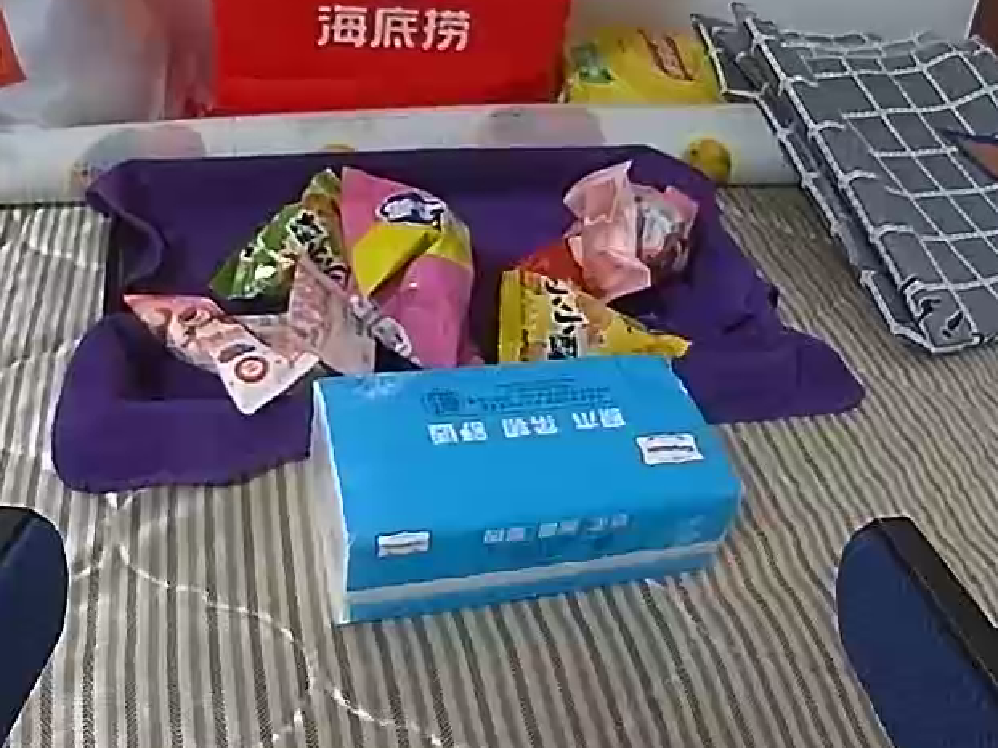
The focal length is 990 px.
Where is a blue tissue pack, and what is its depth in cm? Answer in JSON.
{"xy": [523, 488], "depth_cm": 35.3}
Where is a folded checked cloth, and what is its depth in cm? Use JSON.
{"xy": [933, 182], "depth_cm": 63.9}
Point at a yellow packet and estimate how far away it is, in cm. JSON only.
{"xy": [644, 69], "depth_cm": 70.8}
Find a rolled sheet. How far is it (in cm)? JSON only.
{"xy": [275, 142], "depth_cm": 57.6}
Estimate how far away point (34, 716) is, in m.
0.30
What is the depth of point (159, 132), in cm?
56.0
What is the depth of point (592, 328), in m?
0.44
